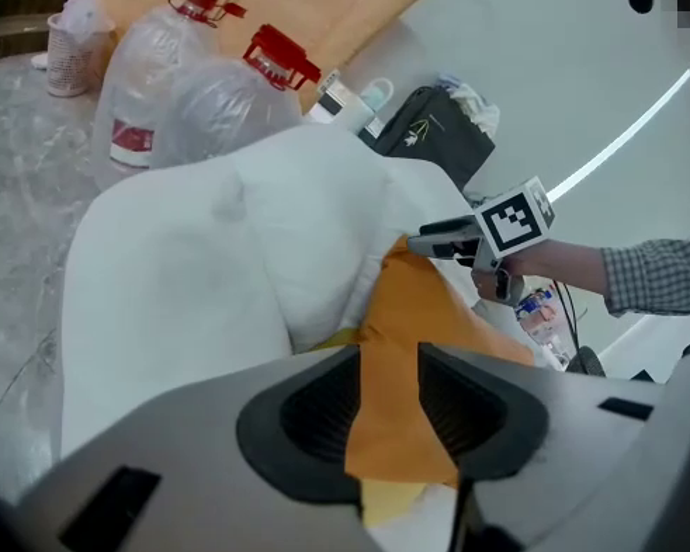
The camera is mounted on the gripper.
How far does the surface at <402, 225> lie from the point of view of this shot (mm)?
369 millimetres from the camera.

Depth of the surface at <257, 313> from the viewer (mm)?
The camera is 227 millimetres from the surface at <257, 313>.

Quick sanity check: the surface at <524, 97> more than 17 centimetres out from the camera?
yep

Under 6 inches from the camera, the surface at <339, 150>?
nope

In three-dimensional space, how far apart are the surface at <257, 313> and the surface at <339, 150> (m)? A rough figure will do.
Roughly 0.22 metres in a straight line.

